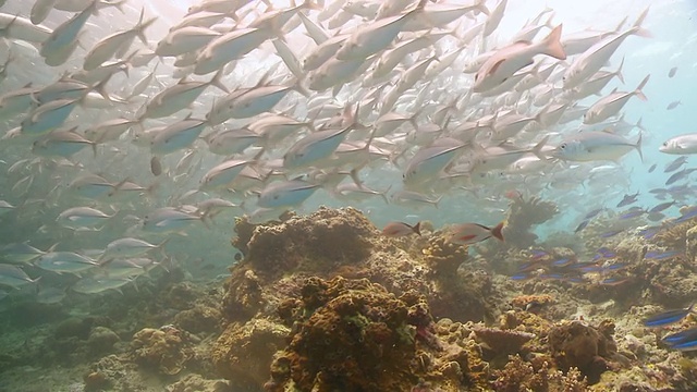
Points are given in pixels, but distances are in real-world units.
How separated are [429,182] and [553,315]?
2948 mm

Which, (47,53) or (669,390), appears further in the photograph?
(47,53)

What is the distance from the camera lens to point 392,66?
6023mm

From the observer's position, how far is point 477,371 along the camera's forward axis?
10.3ft

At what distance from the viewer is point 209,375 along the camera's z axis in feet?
21.6

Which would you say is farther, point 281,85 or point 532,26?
point 532,26

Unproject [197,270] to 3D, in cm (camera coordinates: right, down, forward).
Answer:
(-714, 353, 1855)

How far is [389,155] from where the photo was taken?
22.3 ft

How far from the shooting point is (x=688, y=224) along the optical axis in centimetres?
848

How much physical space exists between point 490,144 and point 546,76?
1.72 m

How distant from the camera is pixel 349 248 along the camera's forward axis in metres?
6.19

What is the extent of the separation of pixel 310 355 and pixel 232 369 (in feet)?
9.47

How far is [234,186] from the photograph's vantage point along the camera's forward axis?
265 inches

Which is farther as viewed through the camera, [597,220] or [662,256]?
[597,220]

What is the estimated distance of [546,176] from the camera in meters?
16.3

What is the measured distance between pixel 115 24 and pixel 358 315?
21.3 meters

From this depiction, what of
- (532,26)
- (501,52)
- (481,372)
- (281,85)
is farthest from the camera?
(532,26)

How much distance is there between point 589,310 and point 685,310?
2.95 m

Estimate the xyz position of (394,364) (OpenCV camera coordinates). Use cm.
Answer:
(31, 114, 266)

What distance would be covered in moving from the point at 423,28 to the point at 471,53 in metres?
13.5

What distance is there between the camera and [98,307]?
12.9 m

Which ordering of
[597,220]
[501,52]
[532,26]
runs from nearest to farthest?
[501,52]
[532,26]
[597,220]

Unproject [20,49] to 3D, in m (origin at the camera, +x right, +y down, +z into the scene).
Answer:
(-11.78, -5.25, 14.05)
